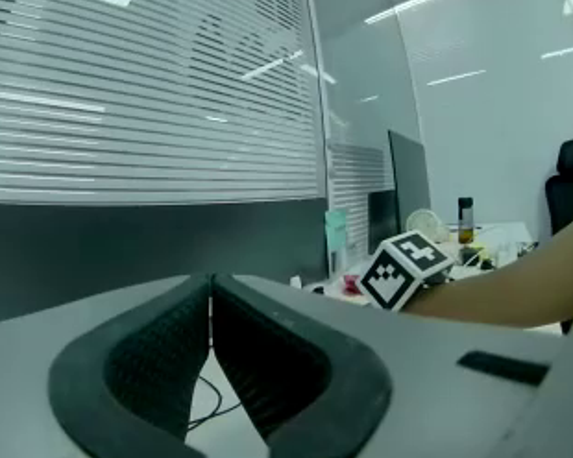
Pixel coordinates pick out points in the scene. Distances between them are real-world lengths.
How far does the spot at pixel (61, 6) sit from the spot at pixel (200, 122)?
~36.9 cm.
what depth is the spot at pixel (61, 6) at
~27.1 cm.
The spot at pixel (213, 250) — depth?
~53.0 cm.
